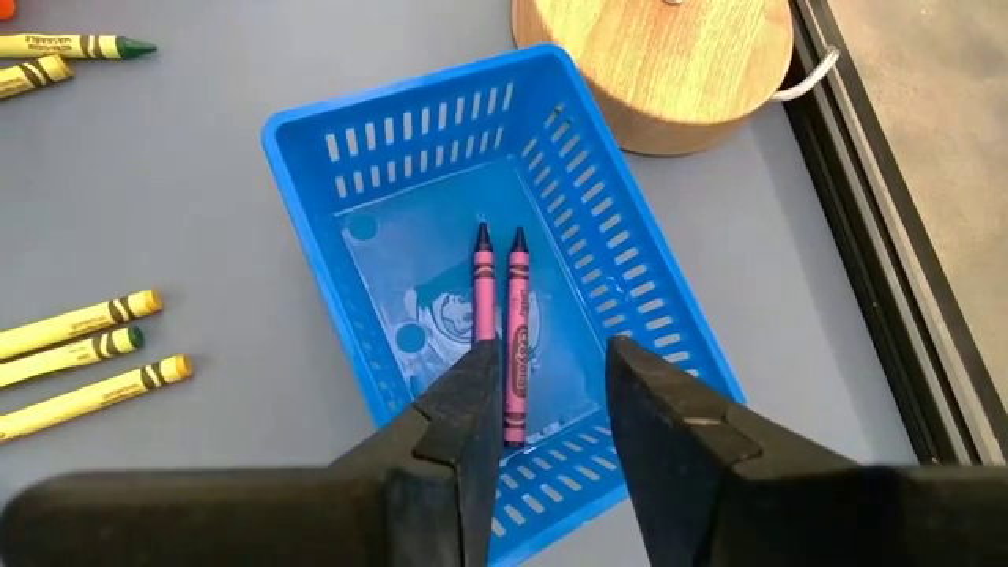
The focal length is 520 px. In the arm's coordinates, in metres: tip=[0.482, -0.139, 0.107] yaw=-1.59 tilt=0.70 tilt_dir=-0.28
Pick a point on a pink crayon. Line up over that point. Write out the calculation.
Pink crayon: pixel (515, 396)
Going straight down, the gripper lands at: (471, 405)
Offset right in the picture ≈ 0.016 m
Offset up in the picture ≈ 0.003 m
Picture right, in the arm's axes = (cos(yaw), sin(yaw)) = (cos(-1.59), sin(-1.59)) = (-0.019, -1.000)
Picture up, in the arm's axes = (-sin(yaw), cos(yaw)) = (1.000, -0.019)
Move = offset right × picture right + offset up × picture up = 0.016 × (-0.019, -1.000) + 0.003 × (1.000, -0.019) = (0.003, -0.016) m
Target = tip + move = (0.482, -0.139) + (0.003, -0.016) = (0.485, -0.155) m
Distance to move = √(0.003² + (-0.016)²) = 0.016 m
Already lined up (within 0.02 m)? 0.016 < 0.02, so yes
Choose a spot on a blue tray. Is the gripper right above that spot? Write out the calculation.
Blue tray: pixel (474, 144)
Going straight down, the gripper lands at: (471, 405)
Offset right in the picture ≈ -0.004 m
Offset up in the picture ≈ 0.107 m
Picture right, in the arm's axes = (cos(yaw), sin(yaw)) = (cos(-1.59), sin(-1.59)) = (-0.019, -1.000)
Picture up, in the arm's axes = (-sin(yaw), cos(yaw)) = (1.000, -0.019)
Move = offset right × picture right + offset up × picture up = -0.004 × (-0.019, -1.000) + 0.107 × (1.000, -0.019) = (0.107, 0.002) m
Target = tip + move = (0.482, -0.139) + (0.107, 0.002) = (0.589, -0.137) m
Distance to move = √(0.107² + 0.002²) = 0.107 m
Lined up (within 0.02 m)? 0.107 ≥ 0.02, so no
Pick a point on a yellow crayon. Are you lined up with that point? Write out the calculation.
Yellow crayon: pixel (131, 385)
Going straight down, the gripper lands at: (471, 405)
Offset right in the picture ≈ -0.120 m
Offset up in the picture ≈ 0.005 m
Picture right, in the arm's axes = (cos(yaw), sin(yaw)) = (cos(-1.59), sin(-1.59)) = (-0.019, -1.000)
Picture up, in the arm's axes = (-sin(yaw), cos(yaw)) = (1.000, -0.019)
Move = offset right × picture right + offset up × picture up = -0.120 × (-0.019, -1.000) + 0.005 × (1.000, -0.019) = (0.007, 0.120) m
Target = tip + move = (0.482, -0.139) + (0.007, 0.120) = (0.489, -0.019) m
Distance to move = √(0.007² + 0.120²) = 0.120 m
Lined up (within 0.02 m)? 0.120 ≥ 0.02, so no
